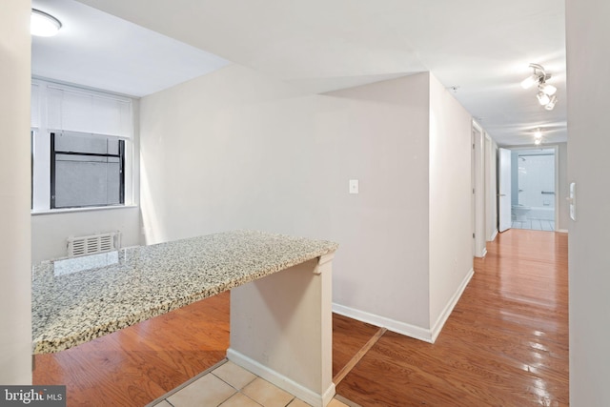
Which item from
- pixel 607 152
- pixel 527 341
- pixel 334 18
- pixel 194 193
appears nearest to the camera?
pixel 607 152

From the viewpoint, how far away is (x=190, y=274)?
1.14 metres

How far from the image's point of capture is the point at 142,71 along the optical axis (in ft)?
11.6

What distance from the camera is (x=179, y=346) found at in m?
2.24

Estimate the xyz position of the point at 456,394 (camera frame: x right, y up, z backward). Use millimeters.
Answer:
(881, -1112, -1738)

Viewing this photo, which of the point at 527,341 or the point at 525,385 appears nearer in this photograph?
the point at 525,385

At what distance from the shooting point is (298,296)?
167cm

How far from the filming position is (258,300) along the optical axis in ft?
6.05

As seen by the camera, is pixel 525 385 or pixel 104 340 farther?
pixel 104 340

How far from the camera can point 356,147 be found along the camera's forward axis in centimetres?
265

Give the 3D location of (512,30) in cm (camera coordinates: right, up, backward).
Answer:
(120, 101, -173)

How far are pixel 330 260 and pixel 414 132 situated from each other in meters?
1.35

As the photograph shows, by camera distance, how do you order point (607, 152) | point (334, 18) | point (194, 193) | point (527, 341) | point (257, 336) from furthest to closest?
point (194, 193) > point (527, 341) > point (257, 336) > point (334, 18) > point (607, 152)

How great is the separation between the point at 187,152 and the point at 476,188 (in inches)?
169

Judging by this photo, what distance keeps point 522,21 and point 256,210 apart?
105 inches

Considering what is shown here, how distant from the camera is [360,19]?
5.23ft

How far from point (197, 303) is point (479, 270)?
362cm

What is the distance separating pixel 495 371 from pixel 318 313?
4.29 feet

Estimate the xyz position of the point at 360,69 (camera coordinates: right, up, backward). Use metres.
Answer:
(0.42, 1.00, -2.22)

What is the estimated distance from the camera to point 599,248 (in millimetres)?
737

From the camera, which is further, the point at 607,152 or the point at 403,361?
the point at 403,361

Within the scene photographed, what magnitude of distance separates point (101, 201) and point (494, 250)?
647 cm

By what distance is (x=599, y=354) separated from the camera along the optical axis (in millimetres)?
732
